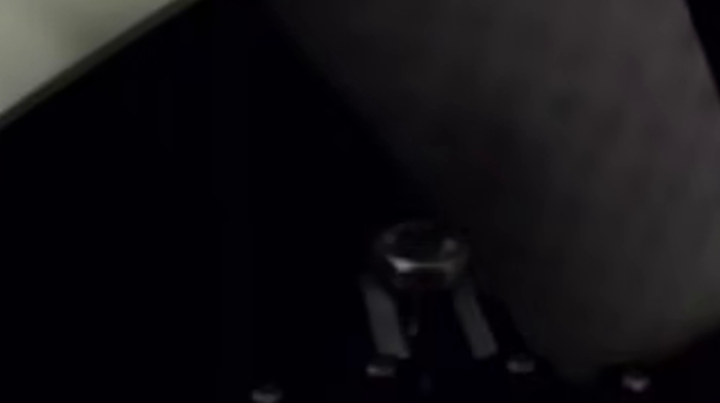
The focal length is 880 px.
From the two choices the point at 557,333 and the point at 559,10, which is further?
the point at 557,333

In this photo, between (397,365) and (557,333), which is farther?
(557,333)

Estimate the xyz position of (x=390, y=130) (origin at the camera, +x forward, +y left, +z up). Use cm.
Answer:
(17.8, -0.6, 1.4)

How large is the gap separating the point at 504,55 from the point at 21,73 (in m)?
0.10

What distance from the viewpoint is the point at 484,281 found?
0.640 ft

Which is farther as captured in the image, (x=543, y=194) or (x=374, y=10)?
(x=543, y=194)

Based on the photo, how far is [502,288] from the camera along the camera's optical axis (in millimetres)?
196

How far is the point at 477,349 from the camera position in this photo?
152mm

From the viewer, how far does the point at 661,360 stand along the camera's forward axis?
21.0 centimetres

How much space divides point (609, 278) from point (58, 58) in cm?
13.2

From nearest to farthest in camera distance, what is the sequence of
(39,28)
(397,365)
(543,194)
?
(397,365), (39,28), (543,194)

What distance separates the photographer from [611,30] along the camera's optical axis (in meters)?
0.17

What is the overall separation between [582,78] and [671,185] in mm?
35

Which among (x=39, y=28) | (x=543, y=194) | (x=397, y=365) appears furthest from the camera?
(x=543, y=194)

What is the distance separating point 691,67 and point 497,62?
0.04m

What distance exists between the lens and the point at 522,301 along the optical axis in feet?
0.65

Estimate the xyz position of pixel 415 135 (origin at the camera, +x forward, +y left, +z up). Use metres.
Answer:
(0.179, -0.011, 0.014)

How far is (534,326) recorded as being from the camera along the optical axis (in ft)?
0.66

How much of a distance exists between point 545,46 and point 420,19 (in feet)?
0.09

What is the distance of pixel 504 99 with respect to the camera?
178 mm

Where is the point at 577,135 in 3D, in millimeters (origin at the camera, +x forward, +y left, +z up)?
(183, -47, 14)

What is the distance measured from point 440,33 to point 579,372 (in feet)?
0.30

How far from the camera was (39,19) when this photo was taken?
0.544ft
